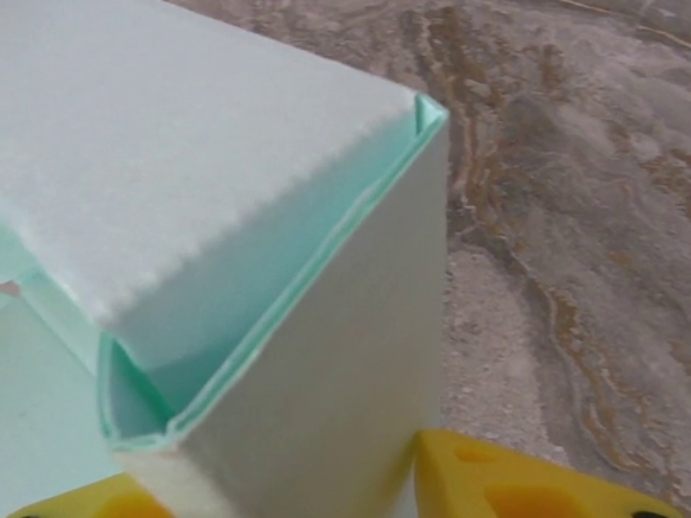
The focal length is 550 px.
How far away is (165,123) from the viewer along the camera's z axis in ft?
0.219

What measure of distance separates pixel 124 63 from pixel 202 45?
0.039ft

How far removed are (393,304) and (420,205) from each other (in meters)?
0.014

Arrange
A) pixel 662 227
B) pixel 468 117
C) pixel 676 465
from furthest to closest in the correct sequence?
pixel 468 117
pixel 662 227
pixel 676 465

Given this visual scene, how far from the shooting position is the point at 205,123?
0.067m

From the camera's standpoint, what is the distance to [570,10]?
0.322 meters

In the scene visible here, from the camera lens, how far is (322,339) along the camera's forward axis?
62 millimetres

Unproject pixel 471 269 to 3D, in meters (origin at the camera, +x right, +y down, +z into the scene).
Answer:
(0.064, 0.005, 0.281)

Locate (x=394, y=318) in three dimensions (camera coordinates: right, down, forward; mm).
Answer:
(7, 8, 77)

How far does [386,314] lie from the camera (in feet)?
0.244

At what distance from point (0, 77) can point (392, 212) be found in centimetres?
5.9

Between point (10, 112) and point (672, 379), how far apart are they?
275 millimetres

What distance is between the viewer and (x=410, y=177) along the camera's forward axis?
70mm

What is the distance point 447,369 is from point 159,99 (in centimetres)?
22.3

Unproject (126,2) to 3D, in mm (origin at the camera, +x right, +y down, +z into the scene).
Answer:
(-38, -45, 93)

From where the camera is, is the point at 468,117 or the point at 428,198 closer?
the point at 428,198

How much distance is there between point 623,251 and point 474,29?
15.7cm

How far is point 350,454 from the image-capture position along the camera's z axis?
0.246 ft

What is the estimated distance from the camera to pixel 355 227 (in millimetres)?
62

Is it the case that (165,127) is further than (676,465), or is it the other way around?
(676,465)

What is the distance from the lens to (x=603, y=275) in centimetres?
27.1

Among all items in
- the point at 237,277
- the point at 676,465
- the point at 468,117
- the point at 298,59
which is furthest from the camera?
the point at 468,117
